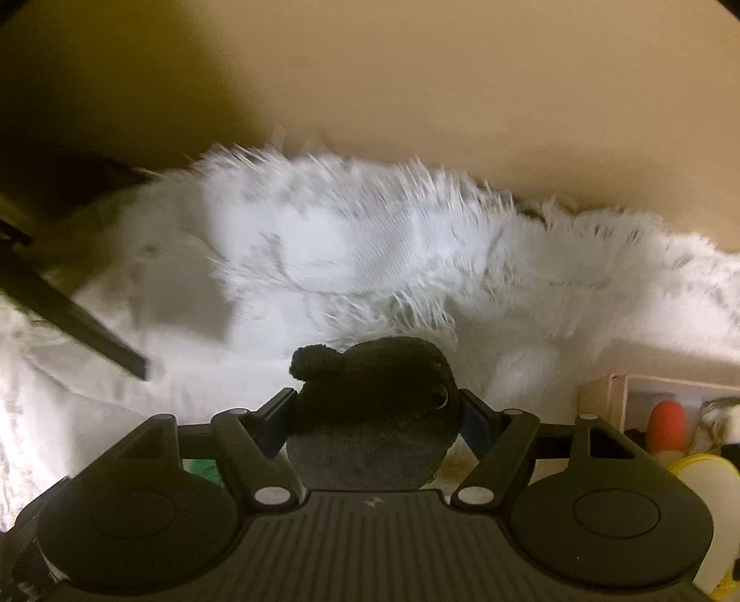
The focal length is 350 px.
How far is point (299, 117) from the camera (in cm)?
13.6
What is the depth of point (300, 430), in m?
0.112
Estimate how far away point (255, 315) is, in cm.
21.9
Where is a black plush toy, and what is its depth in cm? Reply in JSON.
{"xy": [376, 412], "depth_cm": 10.8}
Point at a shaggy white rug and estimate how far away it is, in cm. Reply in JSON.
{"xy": [245, 258], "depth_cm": 19.0}
